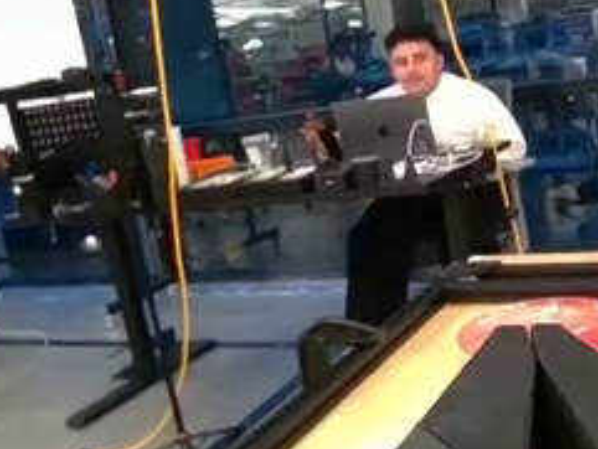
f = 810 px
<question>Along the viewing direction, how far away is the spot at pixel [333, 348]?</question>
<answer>0.70 metres</answer>
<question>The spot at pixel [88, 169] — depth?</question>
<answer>2.29 metres</answer>
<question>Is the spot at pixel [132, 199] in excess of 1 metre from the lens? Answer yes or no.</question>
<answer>yes</answer>
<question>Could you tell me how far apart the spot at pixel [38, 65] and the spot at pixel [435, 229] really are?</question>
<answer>1.85 metres</answer>
